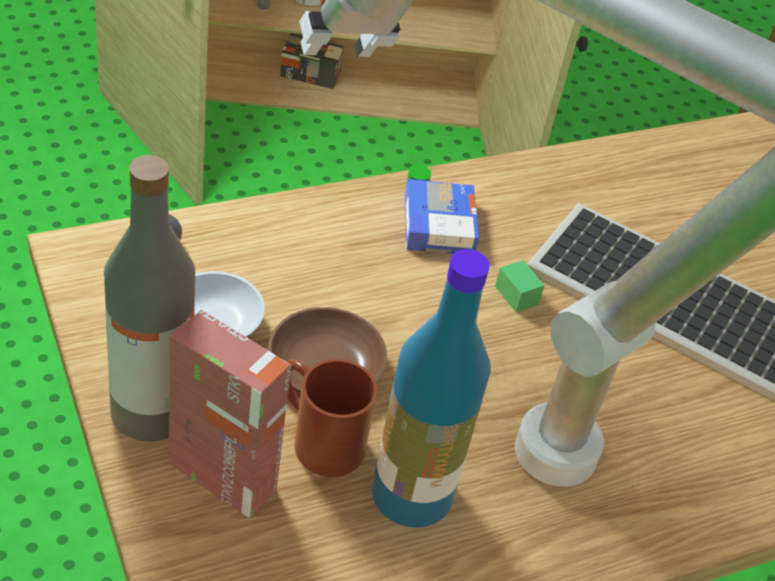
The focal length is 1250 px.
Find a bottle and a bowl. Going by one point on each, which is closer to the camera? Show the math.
Bottle: pixel (434, 402), depth ≈ 99.9 cm
Bowl: pixel (328, 340), depth ≈ 126.3 cm
Comparison: 99.9 < 126.3
Closer: bottle
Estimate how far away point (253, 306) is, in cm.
126.8
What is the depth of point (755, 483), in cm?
121.2
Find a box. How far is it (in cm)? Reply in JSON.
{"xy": [226, 411], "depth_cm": 103.0}
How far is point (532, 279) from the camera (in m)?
1.33
